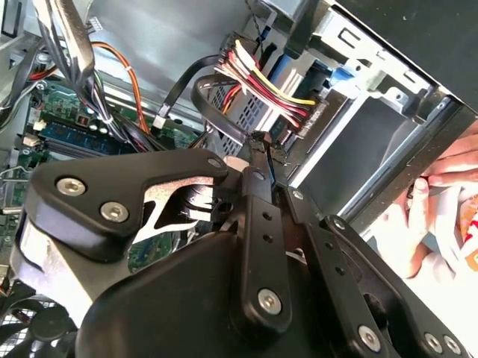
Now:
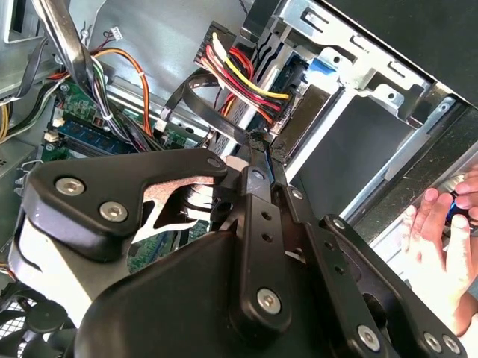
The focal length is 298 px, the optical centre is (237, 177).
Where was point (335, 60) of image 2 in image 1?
[357, 69]
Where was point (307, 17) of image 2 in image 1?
[342, 35]
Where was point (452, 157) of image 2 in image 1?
[445, 146]
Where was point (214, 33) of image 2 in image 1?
[237, 40]
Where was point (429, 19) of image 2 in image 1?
[442, 36]
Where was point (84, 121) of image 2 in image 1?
[65, 120]
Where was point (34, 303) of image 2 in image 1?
[31, 312]
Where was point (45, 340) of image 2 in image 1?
[54, 346]
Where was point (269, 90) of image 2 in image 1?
[294, 96]
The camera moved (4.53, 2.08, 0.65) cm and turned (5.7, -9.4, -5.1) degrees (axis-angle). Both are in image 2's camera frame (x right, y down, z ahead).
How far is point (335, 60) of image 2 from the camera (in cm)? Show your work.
Same point in image 1: (357, 69)
Lens distortion: small
Without the rotation = (357, 69) rotated by (-5.7, 9.4, 5.1) degrees = (422, 108)
Shift in x = 422 - 335 = 87 px
Pixels from centre = 422 - 237 = 185 px
Depth = (focal length * move right - pixels from centre * move ahead) / shift = (298 * 4.53 - 185 * 0.65) / 87 = (1349.94 - 120.25) / 87 = 1229.69 / 87 = 14.1 cm
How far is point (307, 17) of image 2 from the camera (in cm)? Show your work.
Same point in image 1: (342, 35)
Lens distortion: small
Without the rotation = (342, 35) rotated by (-5.7, 9.4, 5.1) degrees = (407, 73)
Shift in x = 407 - 307 = 100 px
Pixels from centre = 407 - 237 = 170 px
Depth = (focal length * move right - pixels from centre * move ahead) / shift = (298 * 4.53 - 170 * 0.65) / 100 = (1349.94 - 110.5) / 100 = 1239.44 / 100 = 12.4 cm
